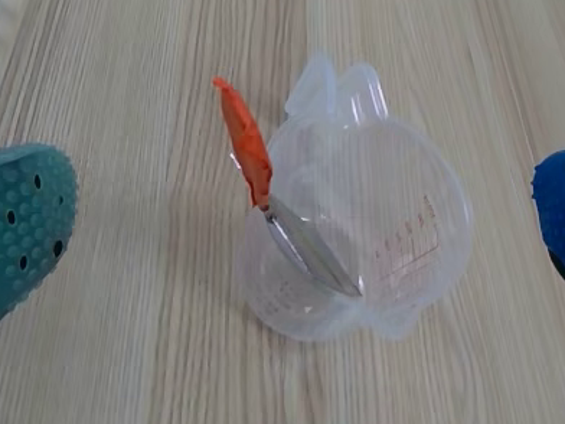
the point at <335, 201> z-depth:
12.5 inches
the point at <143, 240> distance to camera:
11.1 inches
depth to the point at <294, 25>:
14.9 inches
